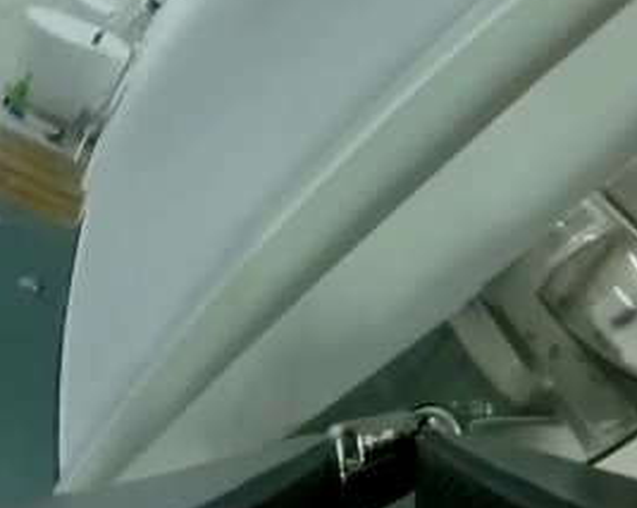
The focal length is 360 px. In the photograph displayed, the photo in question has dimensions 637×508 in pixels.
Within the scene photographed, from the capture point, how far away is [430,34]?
0.863 feet

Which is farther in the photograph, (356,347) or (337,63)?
(337,63)

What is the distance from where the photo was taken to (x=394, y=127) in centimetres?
22.5

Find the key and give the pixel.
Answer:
[370,442]

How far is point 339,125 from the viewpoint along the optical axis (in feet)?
0.98

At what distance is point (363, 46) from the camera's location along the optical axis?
1.082 feet

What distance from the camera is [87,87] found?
7.368 feet

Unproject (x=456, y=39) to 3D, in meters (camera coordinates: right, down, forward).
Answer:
(0.091, -0.150, 0.215)

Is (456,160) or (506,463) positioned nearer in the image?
(506,463)

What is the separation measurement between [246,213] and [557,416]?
0.32 m

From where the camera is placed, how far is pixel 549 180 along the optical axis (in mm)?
121

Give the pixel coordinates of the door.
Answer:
(404,65)

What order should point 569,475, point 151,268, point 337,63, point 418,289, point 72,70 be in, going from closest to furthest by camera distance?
1. point 569,475
2. point 418,289
3. point 337,63
4. point 151,268
5. point 72,70

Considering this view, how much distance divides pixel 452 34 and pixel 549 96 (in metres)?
0.13

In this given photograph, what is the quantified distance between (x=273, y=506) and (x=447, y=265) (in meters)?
0.11

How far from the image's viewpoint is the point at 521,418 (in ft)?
0.36

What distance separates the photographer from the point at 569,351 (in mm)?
94

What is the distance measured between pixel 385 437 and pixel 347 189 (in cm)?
16.9

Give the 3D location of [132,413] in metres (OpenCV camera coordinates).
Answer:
(-0.208, 0.172, 0.365)
